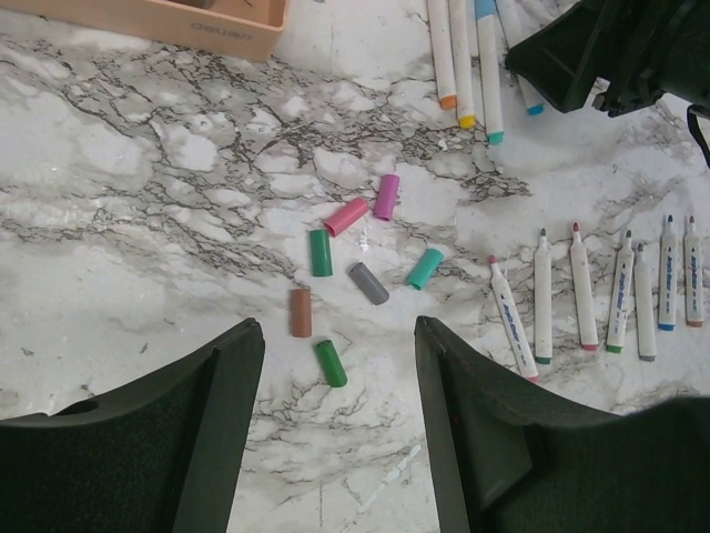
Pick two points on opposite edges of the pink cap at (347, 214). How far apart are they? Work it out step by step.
Real size ~ 3.1 cm
Endpoints: (328, 229), (365, 202)
Size in pixels = sqrt((365 - 328)**2 + (229 - 202)**2) = 46 px
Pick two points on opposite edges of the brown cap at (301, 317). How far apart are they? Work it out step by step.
Real size ~ 3.0 cm
Endpoints: (301, 289), (301, 337)
Size in pixels = 337 - 289 = 48 px
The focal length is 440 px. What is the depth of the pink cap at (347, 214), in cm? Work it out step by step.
Depth = focal length * real size / size in pixels = 440 * 3.1 / 46 = 29.7 cm
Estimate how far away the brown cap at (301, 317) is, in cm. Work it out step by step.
Depth = focal length * real size / size in pixels = 440 * 3.0 / 48 = 27.5 cm
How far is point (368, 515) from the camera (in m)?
0.308
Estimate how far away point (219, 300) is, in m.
0.263
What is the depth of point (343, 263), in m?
0.294
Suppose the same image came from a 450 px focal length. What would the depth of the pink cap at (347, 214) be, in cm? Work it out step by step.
Depth = focal length * real size / size in pixels = 450 * 3.1 / 46 = 30.3 cm
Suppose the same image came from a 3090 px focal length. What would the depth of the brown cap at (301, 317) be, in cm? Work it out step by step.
Depth = focal length * real size / size in pixels = 3090 * 3.0 / 48 = 193.1 cm
